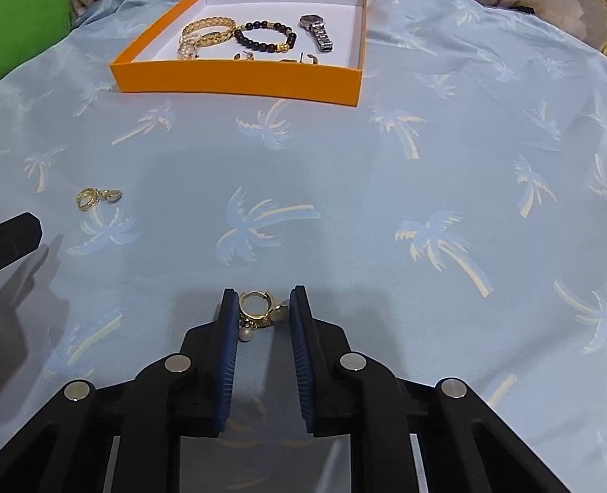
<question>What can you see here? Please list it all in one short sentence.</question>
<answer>I can see gold earrings, bracelets, a watch, a shallow box, a patterned cloth, something green in a corner and black gripper jaws.</answer>
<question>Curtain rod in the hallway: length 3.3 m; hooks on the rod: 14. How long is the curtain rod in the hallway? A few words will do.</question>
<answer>3.3 m long</answer>
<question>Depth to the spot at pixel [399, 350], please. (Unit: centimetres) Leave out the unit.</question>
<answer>12.4</answer>
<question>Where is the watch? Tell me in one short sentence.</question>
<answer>The watch is in the orange box, next to the beaded bracelet.</answer>
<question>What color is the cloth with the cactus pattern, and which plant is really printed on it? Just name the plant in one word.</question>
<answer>Palm</answer>
